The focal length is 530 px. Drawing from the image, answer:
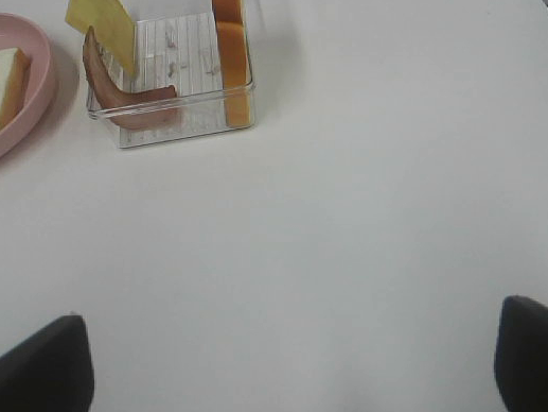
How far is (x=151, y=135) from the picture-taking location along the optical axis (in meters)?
0.45

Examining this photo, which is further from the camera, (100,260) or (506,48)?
(506,48)

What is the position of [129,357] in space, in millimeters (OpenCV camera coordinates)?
(-94, 98, 348)

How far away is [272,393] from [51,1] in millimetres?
497

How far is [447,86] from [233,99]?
7.28 inches

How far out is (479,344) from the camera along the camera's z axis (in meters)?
0.33

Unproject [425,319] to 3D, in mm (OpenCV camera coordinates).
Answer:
(97, 72, 339)

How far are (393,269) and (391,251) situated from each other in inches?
0.56

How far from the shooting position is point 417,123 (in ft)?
1.42

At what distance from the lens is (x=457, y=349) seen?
32.6 cm

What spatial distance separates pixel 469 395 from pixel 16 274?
1.050ft

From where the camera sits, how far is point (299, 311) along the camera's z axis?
352mm

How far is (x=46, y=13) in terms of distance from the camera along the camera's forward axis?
58.1 cm

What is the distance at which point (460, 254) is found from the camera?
36.2 centimetres

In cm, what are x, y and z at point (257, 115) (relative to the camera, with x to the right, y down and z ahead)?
(-1.5, -7.9, 46.0)

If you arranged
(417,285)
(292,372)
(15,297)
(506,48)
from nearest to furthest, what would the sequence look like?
(292,372) < (417,285) < (15,297) < (506,48)

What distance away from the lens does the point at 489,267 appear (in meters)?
0.35

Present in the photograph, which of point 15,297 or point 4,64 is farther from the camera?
point 4,64

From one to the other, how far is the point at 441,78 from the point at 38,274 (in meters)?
0.36

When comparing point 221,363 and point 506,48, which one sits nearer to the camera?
point 221,363

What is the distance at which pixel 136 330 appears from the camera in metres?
0.36

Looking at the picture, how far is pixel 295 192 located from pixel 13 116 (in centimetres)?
26.6

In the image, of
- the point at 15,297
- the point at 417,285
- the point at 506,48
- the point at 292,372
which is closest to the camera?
the point at 292,372
